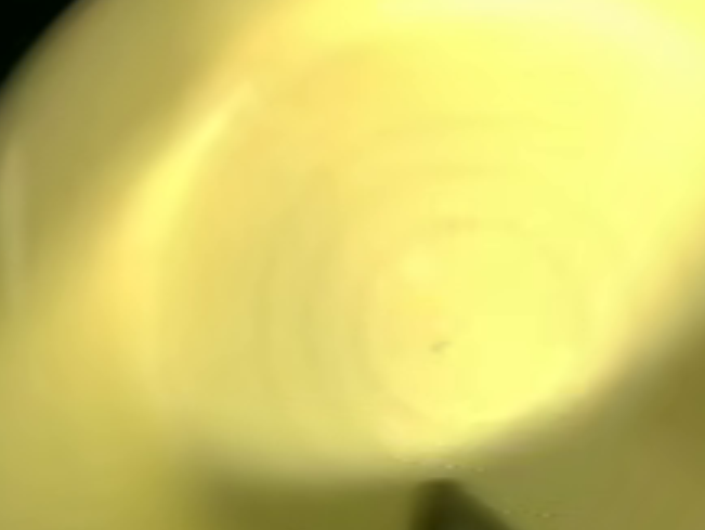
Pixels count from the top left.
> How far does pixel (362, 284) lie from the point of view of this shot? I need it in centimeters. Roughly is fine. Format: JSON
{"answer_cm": 15}
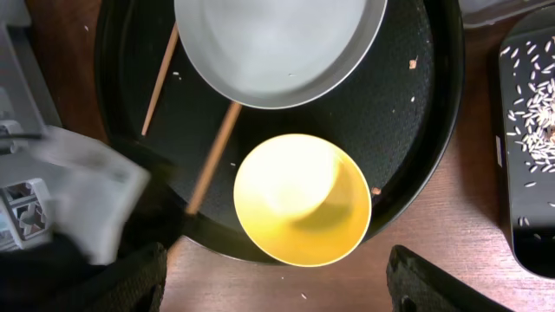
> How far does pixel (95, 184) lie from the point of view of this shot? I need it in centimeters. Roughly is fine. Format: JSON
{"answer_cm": 18}
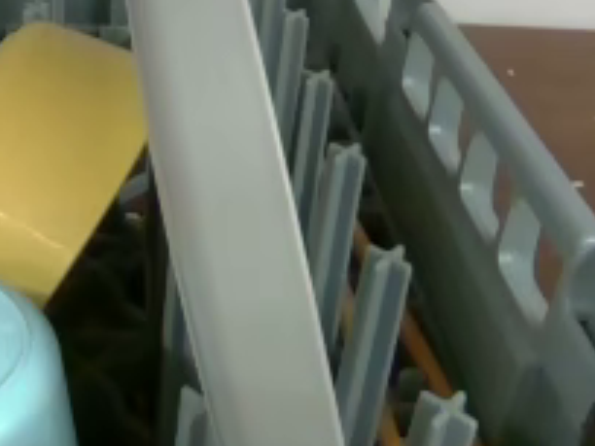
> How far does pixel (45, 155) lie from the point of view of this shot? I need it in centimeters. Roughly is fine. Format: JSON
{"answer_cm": 24}
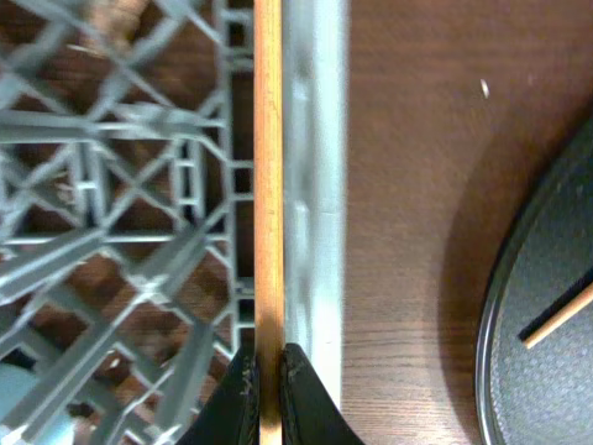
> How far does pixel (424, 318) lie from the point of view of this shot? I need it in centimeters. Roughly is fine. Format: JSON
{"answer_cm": 23}
